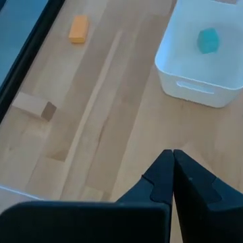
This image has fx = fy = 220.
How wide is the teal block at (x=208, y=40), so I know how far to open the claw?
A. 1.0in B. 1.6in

B

